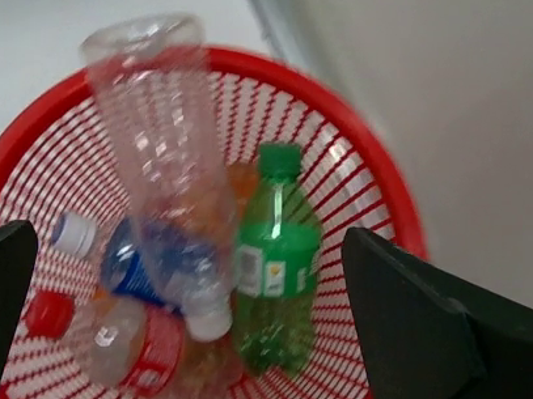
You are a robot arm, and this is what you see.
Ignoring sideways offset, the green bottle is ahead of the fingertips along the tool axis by 9.0 centimetres.
